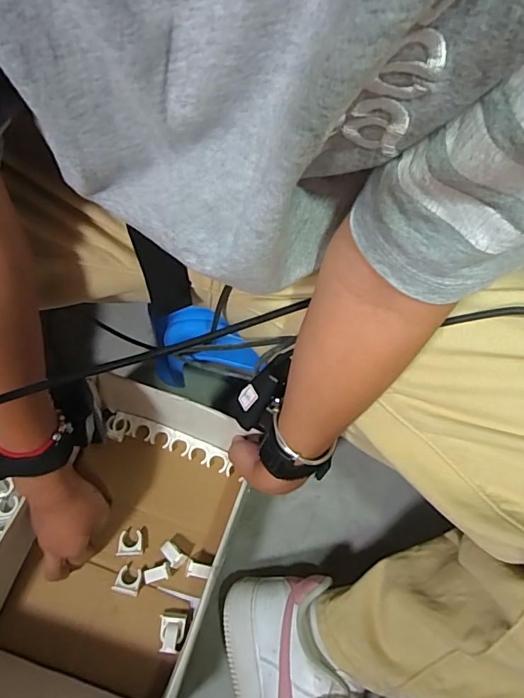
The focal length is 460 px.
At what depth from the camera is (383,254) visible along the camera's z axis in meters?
0.209

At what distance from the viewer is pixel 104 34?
0.164m

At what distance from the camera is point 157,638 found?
0.509 metres

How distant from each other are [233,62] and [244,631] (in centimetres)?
47.7

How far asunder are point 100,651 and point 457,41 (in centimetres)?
60.5

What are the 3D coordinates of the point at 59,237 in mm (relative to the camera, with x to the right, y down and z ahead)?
(-141, -78, 321)

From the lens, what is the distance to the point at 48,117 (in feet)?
0.678

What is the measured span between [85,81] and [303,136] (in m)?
0.117

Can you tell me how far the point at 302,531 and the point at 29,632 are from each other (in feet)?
1.047

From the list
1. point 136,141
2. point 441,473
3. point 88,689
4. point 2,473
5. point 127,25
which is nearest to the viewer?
point 127,25

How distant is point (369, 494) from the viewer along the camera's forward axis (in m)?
0.580

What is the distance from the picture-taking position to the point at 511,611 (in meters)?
0.298

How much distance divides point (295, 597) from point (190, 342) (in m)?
0.291

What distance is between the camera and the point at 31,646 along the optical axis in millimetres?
495

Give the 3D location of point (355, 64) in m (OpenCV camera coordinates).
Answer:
(0.024, -0.071, 0.116)

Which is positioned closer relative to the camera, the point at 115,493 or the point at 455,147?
the point at 455,147

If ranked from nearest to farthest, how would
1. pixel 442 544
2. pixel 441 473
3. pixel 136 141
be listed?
pixel 136 141 → pixel 441 473 → pixel 442 544

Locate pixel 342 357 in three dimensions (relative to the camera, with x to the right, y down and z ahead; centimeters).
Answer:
(4.6, 0.5, 26.2)

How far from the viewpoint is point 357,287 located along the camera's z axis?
0.770 feet

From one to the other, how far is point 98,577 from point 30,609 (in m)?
0.076

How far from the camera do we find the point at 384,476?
1.922ft

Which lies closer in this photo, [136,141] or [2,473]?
[136,141]

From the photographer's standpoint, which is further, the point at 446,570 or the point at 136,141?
the point at 446,570
